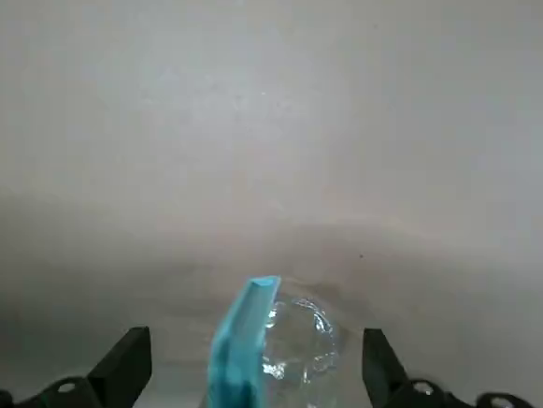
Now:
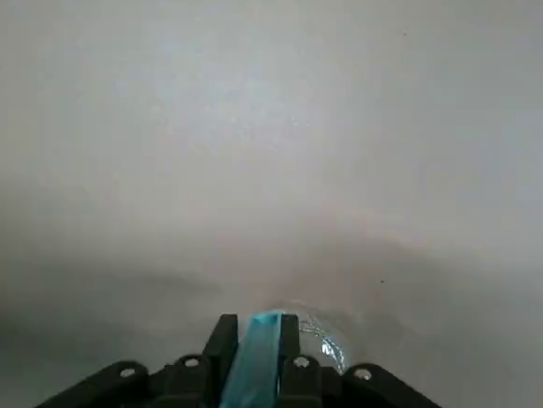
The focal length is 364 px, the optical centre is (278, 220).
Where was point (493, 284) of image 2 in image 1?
[461, 255]
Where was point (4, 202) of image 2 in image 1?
[3, 193]
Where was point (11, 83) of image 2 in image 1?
[8, 80]
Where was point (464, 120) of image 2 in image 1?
[429, 105]
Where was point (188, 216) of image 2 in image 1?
[179, 201]
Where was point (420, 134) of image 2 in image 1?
[390, 119]
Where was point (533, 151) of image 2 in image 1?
[492, 132]
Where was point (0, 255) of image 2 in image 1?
[1, 243]
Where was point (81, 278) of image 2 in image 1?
[79, 263]
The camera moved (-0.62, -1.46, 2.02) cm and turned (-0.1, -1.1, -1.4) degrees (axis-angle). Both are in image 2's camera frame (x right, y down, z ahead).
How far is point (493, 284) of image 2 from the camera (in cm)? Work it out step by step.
Same point in image 1: (461, 255)
Lens distortion: small
Corrected for the turn = (461, 255) rotated by (0.1, 1.1, 1.4) degrees = (469, 259)
Shift in y = 259 − 284 = -25 px
Pixels from centre = 259 − 220 = 39 px
Depth = (focal length × move down − pixels from centre × move ahead) / shift = (364 × (-1.46) − 39 × 2.02) / (-25) = (-531.44 − 78.78) / (-25) = -610.22 / (-25) = 24.4 cm
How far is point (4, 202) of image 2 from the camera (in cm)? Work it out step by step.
Same point in image 1: (3, 193)
Lens distortion: small
Corrected for the turn = (3, 193) rotated by (0.1, 1.1, 1.4) degrees = (15, 186)
Shift in y = 186 − 202 = -16 px
Pixels from centre = 186 − 220 = -34 px
Depth = (focal length × move down − pixels from centre × move ahead) / shift = (364 × (-1.46) − (-34) × 2.02) / (-16) = (-531.44 − (-68.68)) / (-16) = -462.76 / (-16) = 28.9 cm
